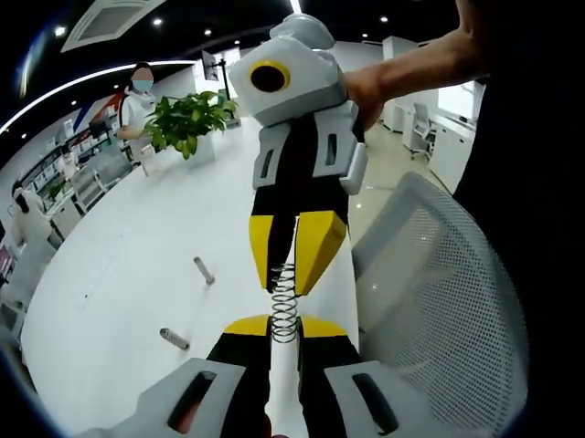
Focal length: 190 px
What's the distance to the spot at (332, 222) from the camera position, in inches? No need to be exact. 4 in
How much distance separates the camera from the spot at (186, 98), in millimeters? 518 mm
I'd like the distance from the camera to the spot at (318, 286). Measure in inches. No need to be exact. 11 in
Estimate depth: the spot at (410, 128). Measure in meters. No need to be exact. 2.40 m
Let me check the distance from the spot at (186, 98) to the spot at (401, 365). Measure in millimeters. 917 mm
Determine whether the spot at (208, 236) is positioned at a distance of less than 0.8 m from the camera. yes
